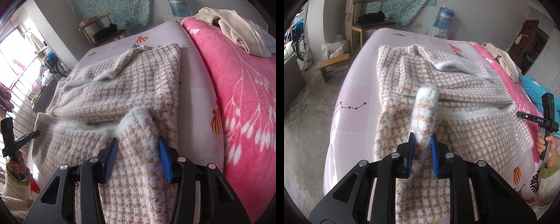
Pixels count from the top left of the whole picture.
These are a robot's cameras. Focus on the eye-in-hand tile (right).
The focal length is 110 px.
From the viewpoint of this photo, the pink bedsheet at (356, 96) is 16 cm away.
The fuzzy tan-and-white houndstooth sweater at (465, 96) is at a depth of 19 cm.
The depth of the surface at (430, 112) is 12 cm.
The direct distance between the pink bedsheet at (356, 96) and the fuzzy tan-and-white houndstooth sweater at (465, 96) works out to 20 cm.
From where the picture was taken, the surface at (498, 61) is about 49 cm away.
